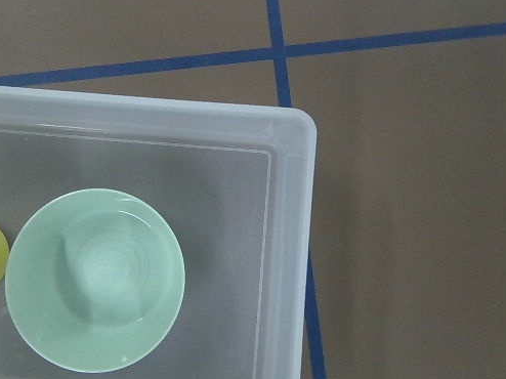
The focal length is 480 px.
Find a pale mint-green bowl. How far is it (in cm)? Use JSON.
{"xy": [95, 275], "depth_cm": 36.3}
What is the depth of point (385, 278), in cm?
36.2
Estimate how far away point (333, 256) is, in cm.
36.4
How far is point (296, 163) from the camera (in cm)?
31.3
